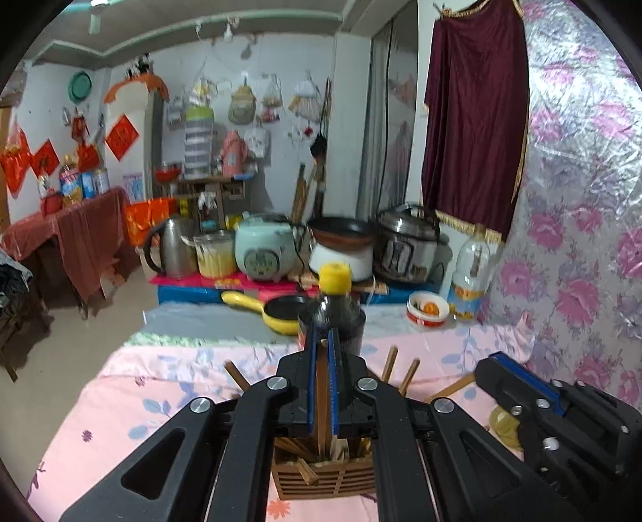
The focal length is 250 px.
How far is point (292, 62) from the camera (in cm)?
162.6
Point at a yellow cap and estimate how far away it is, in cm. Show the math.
Location: (335, 276)
Opposite edges: (318, 278), (351, 278)
Span in pixels = 351 - 318 = 33 px
True span ≈ 3.3 cm
Distance from the camera = focal length × true span / span in pixels = 250 × 3.3 / 33 = 25.0 cm
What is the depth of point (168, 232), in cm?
76.4
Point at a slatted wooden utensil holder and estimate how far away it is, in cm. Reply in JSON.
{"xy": [319, 466], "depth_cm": 18.1}
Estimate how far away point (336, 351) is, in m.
0.099
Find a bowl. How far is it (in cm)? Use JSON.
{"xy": [417, 300], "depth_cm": 64.8}
